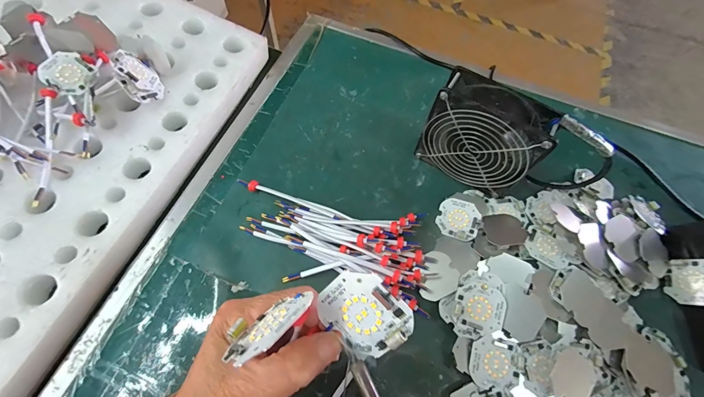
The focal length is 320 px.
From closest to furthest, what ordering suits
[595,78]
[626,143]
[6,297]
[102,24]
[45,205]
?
[6,297] → [45,205] → [102,24] → [626,143] → [595,78]

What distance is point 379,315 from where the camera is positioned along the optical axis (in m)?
0.168

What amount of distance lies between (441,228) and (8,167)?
1.539 ft

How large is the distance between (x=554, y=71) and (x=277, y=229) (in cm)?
156.3

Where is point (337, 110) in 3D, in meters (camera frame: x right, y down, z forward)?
(-0.020, -0.121, 0.439)

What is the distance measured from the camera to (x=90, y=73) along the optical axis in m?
0.357

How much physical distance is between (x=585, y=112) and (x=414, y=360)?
0.427 metres

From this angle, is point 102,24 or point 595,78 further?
point 595,78

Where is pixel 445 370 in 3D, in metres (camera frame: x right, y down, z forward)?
(0.091, 0.166, 0.306)

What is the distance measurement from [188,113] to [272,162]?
0.115 meters

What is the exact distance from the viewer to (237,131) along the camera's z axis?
0.412 metres

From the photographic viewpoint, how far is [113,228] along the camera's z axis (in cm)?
31.8

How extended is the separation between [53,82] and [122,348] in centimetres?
29.1

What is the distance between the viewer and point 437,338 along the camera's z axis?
0.318m

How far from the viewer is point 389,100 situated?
0.450m

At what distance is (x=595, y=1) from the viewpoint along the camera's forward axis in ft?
5.840

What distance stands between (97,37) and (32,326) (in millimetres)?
325

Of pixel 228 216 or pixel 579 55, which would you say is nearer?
pixel 228 216

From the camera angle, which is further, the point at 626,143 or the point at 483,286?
the point at 626,143

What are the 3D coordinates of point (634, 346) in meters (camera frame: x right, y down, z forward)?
(0.270, 0.142, 0.303)

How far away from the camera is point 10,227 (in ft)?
1.011

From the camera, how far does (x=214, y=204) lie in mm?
368

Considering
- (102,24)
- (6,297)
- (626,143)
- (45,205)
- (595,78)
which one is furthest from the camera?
(595,78)
